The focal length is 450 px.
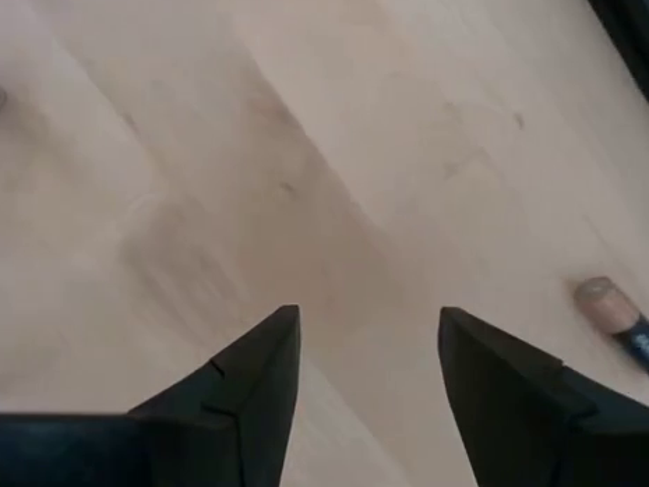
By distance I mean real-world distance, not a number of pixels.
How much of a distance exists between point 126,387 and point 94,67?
0.362 ft

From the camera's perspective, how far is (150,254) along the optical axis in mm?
158

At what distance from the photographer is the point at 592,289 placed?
0.549 ft

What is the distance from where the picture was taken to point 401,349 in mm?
168

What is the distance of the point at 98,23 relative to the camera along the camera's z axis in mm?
150

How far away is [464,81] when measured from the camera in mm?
161

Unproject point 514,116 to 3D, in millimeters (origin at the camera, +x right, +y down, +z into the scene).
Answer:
(69, -46, 163)

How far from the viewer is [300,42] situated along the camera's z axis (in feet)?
0.510

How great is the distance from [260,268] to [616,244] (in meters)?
0.135

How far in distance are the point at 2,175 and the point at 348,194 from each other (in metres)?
0.117

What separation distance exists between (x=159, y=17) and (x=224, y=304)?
0.100 m

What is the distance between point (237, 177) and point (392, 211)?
5.6 centimetres

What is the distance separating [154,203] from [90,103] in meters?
0.039

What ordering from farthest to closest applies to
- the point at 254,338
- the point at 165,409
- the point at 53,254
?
the point at 53,254
the point at 254,338
the point at 165,409

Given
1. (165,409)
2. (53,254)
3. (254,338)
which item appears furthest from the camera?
(53,254)

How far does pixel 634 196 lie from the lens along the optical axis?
170 mm

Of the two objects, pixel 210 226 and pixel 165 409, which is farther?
pixel 210 226

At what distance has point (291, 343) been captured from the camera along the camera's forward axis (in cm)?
8.8

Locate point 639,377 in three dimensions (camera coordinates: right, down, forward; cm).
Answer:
(12.5, 5.3, 17.7)

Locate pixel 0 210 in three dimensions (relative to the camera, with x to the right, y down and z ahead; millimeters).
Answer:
(-109, -11, 153)

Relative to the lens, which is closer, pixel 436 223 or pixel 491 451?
pixel 491 451

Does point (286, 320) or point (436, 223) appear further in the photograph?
point (436, 223)

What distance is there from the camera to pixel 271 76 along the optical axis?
0.156m
